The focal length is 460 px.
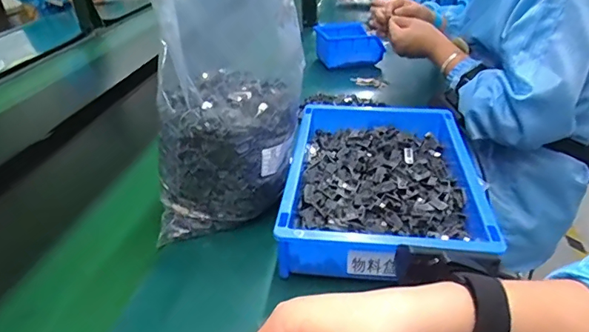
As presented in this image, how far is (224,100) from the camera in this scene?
1.688ft

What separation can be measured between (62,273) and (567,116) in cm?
78.2

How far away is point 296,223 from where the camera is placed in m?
0.501

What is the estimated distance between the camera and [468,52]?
79.1 cm

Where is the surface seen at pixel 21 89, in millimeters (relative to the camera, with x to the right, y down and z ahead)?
(-751, -210, 1277)

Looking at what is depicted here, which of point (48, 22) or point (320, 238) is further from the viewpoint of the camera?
point (48, 22)

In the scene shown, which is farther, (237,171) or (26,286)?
(26,286)

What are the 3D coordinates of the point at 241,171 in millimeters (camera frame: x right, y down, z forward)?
(-56, 6, 492)

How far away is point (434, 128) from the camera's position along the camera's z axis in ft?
2.176

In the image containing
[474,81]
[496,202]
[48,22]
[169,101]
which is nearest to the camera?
[169,101]

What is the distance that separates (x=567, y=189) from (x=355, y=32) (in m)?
0.534

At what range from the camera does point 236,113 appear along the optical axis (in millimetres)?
492

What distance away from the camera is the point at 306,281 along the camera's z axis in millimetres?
479

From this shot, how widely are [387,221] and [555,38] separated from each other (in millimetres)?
377

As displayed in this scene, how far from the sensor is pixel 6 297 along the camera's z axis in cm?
61.6

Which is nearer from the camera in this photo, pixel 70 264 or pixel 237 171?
pixel 237 171

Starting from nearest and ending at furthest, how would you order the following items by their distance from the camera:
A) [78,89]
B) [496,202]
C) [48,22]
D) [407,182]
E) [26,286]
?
[407,182], [26,286], [496,202], [78,89], [48,22]

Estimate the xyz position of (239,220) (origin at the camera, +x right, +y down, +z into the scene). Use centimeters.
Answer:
(-6.3, 6.3, 53.6)

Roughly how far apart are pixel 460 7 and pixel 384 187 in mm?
1056

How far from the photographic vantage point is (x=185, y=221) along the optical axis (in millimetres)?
531

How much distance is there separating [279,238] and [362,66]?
686mm

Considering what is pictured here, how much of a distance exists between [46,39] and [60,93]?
98.1cm

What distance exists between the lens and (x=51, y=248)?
0.653 m
